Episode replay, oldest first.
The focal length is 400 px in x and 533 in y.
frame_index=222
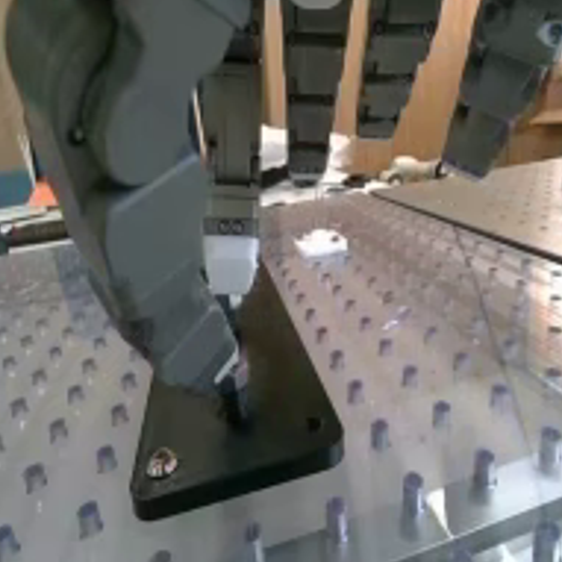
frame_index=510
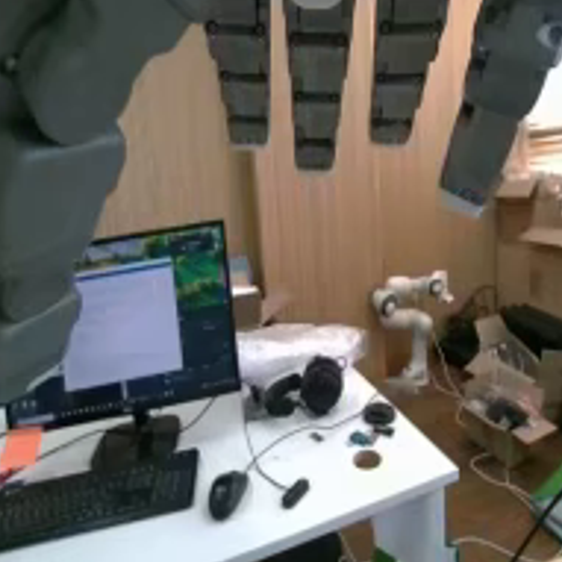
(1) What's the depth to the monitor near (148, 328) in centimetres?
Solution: Approximately 98.7 centimetres.
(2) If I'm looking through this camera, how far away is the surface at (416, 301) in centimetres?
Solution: The surface at (416, 301) sits about 301.7 centimetres away.
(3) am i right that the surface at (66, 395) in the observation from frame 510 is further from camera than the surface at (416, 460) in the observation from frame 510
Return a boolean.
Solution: True
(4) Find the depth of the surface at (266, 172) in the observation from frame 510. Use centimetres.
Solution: Maybe 253.9 centimetres.
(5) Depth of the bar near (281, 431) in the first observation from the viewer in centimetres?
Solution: Around 13.9 centimetres.
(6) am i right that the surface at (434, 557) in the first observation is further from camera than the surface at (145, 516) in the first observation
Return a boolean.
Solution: False
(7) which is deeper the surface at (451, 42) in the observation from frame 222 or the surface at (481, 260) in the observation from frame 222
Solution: The surface at (451, 42) in the observation from frame 222 is further.
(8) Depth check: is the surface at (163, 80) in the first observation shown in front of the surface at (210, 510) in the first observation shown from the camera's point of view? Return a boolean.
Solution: True
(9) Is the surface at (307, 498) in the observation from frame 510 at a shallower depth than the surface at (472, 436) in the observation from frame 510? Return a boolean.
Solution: True
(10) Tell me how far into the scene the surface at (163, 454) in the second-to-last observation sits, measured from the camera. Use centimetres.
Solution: Somewhere near 13.6 centimetres.
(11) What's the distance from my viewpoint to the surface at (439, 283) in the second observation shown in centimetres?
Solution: 271.0 centimetres.
